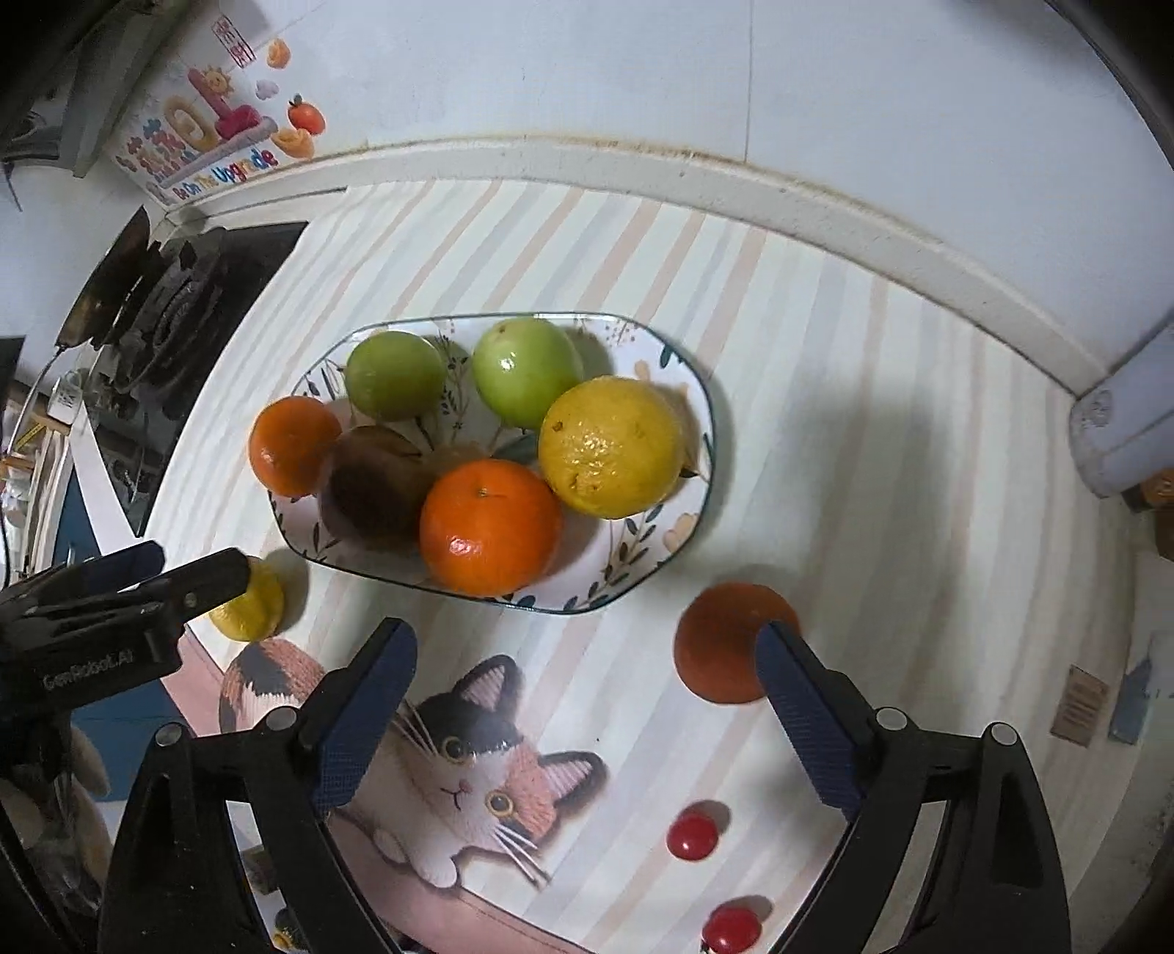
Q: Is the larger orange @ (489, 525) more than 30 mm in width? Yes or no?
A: yes
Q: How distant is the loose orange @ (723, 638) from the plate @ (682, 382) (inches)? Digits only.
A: 4.9
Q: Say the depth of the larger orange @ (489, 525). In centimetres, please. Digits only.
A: 18.0
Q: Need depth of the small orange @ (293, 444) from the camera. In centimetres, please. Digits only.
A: 21.9
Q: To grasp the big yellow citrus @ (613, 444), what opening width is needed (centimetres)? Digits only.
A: 6.0
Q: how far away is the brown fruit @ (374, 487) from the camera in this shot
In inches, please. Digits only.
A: 7.4
